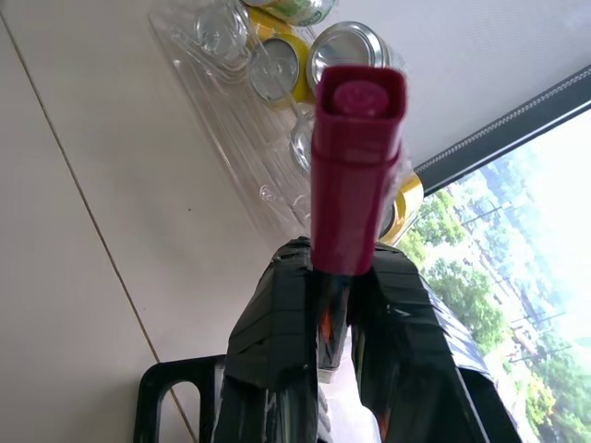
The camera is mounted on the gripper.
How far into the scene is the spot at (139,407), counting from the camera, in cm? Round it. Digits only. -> 16
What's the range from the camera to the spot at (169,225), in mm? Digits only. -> 235
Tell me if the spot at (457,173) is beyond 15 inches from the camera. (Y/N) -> Y
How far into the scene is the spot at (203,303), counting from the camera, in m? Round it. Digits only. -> 0.22
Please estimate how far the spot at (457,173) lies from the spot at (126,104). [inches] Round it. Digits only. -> 24
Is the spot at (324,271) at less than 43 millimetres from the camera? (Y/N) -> N
